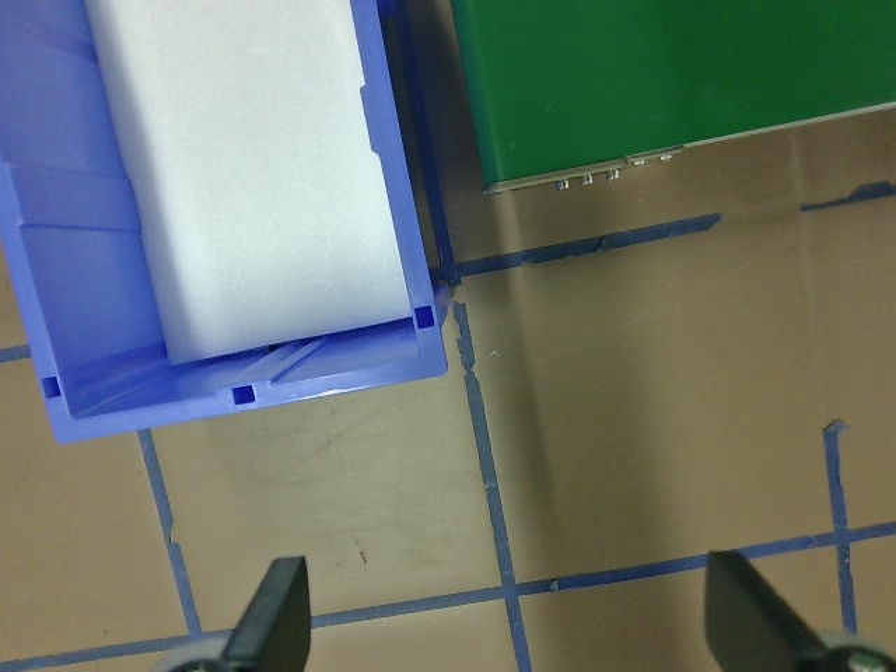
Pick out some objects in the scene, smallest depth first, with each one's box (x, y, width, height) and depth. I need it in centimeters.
- blue plastic bin: [0, 0, 447, 442]; 34.7 cm
- green box: [454, 0, 442, 192]; 35.6 cm
- white foam sheet: [87, 0, 323, 364]; 40.6 cm

